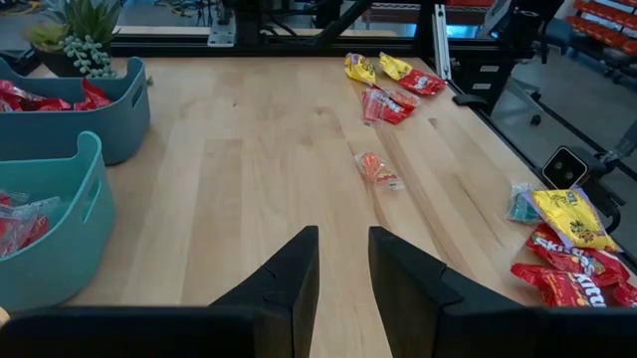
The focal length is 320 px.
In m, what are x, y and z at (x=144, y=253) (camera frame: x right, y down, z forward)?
(-0.160, 0.065, 0.291)

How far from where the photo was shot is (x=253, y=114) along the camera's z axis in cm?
47.9

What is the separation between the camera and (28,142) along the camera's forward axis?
323mm

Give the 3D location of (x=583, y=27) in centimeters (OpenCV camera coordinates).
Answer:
(251.3, -148.1, 305.4)

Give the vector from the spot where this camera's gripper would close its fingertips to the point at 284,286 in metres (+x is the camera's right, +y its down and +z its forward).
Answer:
(-0.017, 0.002, -0.046)

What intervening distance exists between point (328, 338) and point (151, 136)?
1.117 ft

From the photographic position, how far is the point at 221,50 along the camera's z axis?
0.618 metres

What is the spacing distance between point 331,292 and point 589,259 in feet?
0.809

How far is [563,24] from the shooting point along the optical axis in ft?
10.033

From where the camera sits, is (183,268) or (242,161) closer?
(183,268)

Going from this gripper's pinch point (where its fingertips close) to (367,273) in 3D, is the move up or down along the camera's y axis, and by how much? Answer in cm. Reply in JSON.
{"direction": "down", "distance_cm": 6.3}

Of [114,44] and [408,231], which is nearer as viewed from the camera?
[408,231]

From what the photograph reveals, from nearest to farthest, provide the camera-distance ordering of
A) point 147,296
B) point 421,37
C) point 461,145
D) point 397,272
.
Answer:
point 397,272 → point 147,296 → point 461,145 → point 421,37

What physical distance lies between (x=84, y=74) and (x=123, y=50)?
13.6 cm

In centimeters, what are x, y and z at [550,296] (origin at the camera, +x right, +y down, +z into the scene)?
(18.3, 9.1, 25.3)

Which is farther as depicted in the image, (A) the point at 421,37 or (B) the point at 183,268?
(A) the point at 421,37

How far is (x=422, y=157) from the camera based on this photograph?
1.399 feet

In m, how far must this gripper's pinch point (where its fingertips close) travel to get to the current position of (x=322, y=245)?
0.205

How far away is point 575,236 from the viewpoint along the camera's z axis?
1.003 ft

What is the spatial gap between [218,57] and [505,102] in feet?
8.108

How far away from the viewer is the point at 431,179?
393 millimetres

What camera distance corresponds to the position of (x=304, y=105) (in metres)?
0.507

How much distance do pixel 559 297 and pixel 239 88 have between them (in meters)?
0.498

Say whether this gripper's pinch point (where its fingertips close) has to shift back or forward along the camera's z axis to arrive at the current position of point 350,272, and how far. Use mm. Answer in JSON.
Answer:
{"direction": "forward", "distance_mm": 179}

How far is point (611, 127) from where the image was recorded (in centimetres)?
226.4

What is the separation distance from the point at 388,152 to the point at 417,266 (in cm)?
36.7

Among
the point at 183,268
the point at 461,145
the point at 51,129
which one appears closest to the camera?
the point at 183,268
